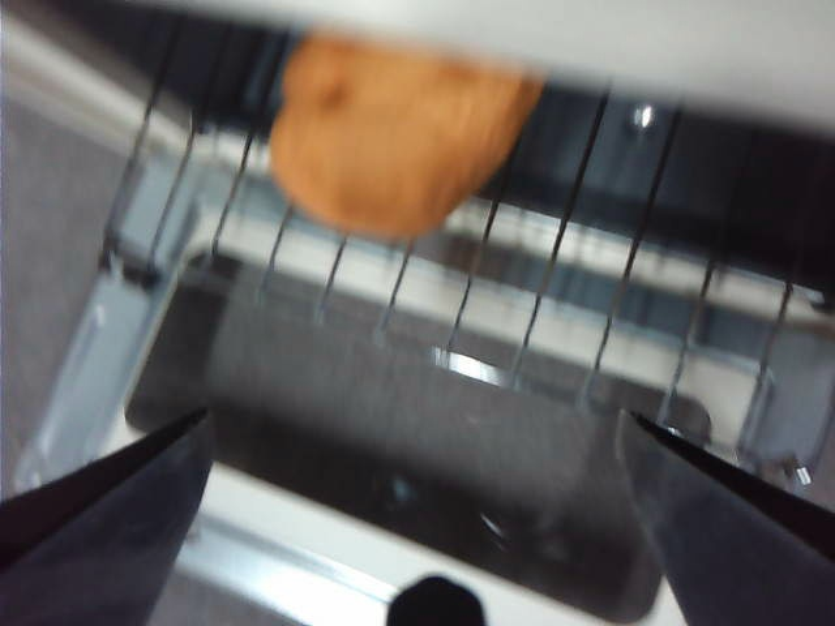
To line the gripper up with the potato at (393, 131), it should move 0.8 cm to the left and 6.2 cm up.
